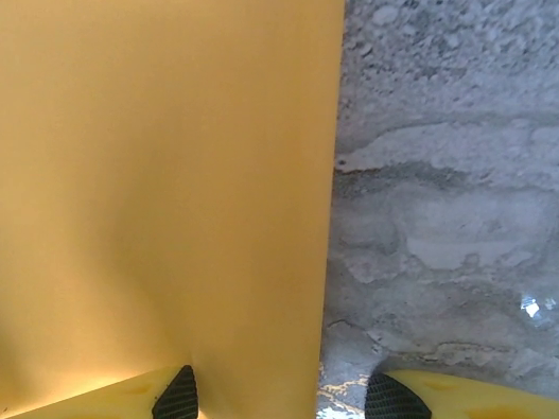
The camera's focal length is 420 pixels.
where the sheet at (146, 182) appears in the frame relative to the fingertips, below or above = above
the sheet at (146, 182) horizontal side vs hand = left
